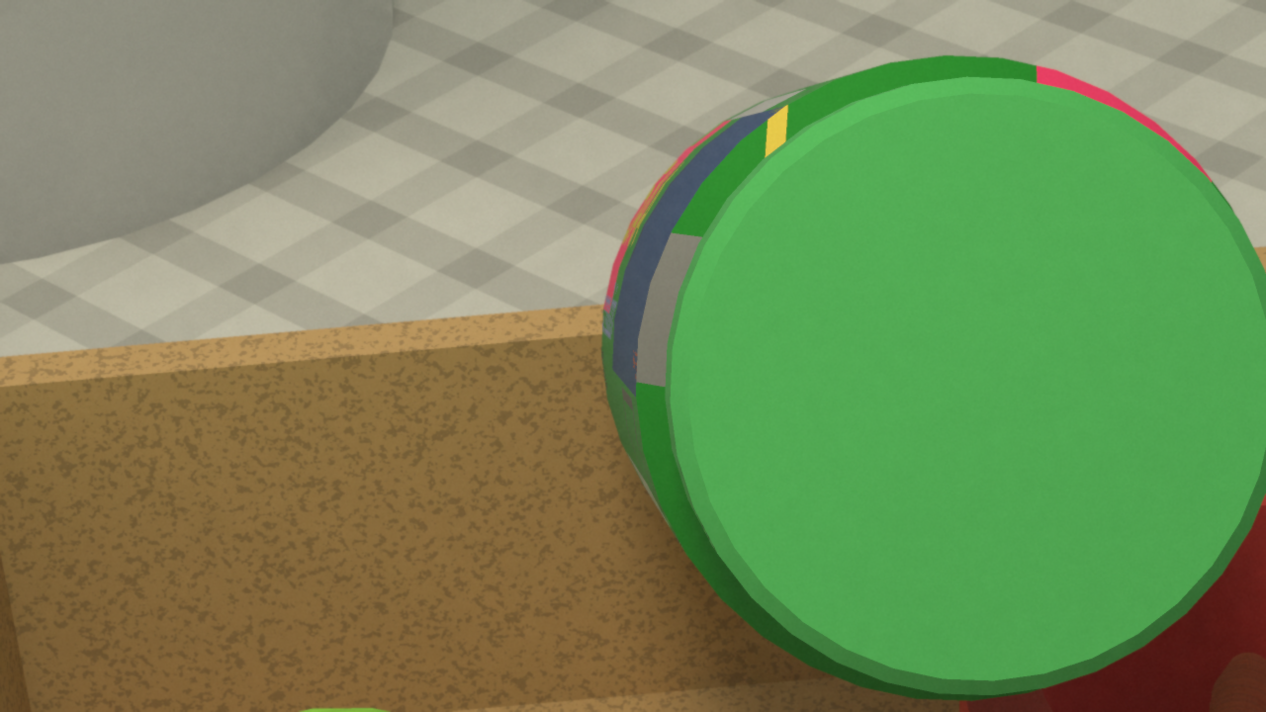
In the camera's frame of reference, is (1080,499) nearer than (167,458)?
Yes

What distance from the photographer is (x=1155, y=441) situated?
17.01 inches

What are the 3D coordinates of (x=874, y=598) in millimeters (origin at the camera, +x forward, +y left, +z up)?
(431, -28, -28)

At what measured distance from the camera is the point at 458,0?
0.836 m

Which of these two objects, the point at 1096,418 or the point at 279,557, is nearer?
the point at 1096,418

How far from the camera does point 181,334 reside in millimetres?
724

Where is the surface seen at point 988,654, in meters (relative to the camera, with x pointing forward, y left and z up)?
(0.432, -0.042, -0.035)

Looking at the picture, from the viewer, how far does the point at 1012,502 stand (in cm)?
43.2

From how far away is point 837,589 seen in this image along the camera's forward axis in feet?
1.414

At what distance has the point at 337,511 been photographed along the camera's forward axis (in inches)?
23.27

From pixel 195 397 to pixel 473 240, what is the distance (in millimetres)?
176

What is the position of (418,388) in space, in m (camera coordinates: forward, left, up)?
(0.579, 0.034, -0.005)

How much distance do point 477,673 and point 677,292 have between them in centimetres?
17.9

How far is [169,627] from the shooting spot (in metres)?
0.602

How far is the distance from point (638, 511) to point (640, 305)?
0.456 ft

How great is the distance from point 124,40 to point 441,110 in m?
0.084

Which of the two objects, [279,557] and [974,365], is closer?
[974,365]

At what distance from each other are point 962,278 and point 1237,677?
0.117 meters

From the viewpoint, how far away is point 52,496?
586mm

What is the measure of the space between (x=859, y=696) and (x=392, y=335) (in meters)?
0.101

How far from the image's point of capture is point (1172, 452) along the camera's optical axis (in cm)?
43.2
